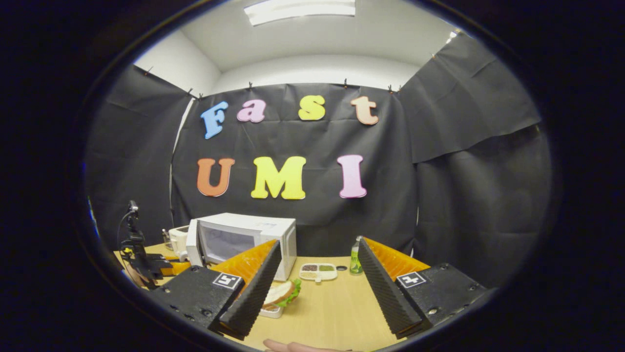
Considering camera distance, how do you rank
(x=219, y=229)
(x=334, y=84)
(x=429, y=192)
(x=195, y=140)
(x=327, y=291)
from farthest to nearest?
1. (x=334, y=84)
2. (x=195, y=140)
3. (x=429, y=192)
4. (x=219, y=229)
5. (x=327, y=291)

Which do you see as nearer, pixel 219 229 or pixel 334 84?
pixel 219 229

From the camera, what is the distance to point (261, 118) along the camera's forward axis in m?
1.01

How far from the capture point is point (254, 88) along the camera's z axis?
104.4cm

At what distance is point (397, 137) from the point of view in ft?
3.19

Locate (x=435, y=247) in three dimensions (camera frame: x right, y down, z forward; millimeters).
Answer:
(689, 445, 624)

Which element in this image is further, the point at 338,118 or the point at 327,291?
the point at 338,118

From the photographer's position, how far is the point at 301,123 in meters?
1.01

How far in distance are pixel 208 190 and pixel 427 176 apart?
56.54 inches

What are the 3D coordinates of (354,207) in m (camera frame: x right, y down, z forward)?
(0.231, 0.193, 0.903)

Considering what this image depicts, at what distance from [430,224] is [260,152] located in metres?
1.20

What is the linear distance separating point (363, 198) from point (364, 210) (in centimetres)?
8.5

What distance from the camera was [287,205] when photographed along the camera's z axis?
0.92 metres

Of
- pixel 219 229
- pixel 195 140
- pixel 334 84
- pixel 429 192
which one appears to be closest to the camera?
pixel 219 229

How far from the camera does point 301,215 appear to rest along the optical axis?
0.90m

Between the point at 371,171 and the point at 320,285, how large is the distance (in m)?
0.77

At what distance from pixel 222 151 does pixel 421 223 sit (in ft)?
4.75

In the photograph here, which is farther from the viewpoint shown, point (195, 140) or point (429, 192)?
point (195, 140)

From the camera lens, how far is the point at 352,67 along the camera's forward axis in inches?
59.21

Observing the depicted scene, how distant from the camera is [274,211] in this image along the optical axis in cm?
91.0

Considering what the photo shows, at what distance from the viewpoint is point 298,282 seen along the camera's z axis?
0.34m

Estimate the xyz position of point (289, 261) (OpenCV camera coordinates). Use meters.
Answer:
(-0.109, 0.382, 0.550)

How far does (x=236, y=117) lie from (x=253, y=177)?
561 millimetres
